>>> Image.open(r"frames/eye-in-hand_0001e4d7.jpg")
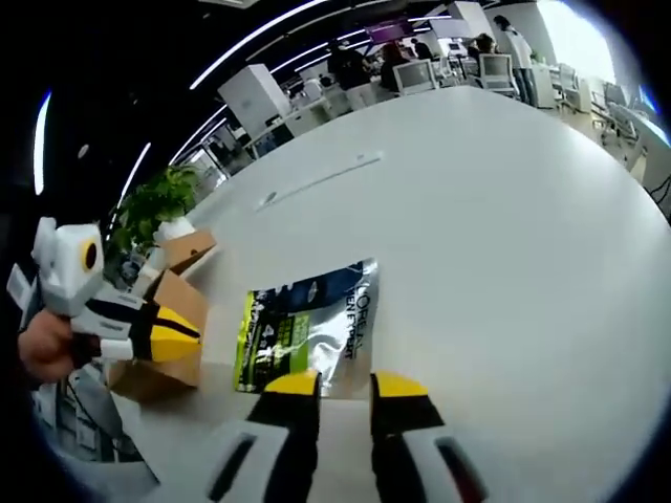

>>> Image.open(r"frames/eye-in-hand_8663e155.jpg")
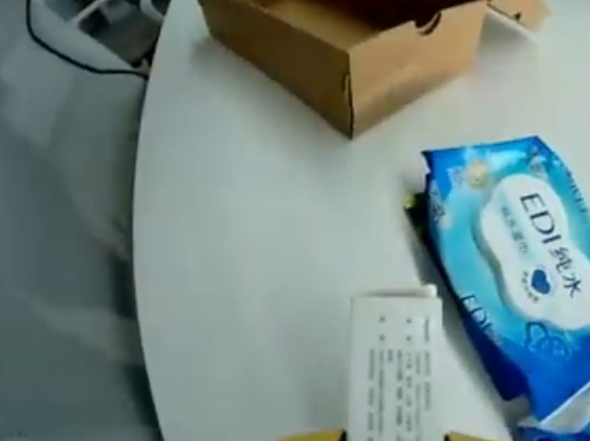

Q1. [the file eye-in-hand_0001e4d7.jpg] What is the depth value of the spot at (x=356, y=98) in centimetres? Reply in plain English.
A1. The camera sees the spot at (x=356, y=98) at a depth of 199.7cm.

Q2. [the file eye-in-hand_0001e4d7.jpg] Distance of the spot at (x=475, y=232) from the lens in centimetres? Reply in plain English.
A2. The camera is separated from the spot at (x=475, y=232) by 17.1cm.

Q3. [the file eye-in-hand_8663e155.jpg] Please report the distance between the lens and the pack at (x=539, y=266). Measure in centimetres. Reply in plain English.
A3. Looking through the camera, the pack at (x=539, y=266) is about 16.9cm away.

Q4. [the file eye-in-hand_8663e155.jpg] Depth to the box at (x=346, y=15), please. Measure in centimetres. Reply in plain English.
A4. In camera coordinates, the box at (x=346, y=15) has a depth of 38.1cm.

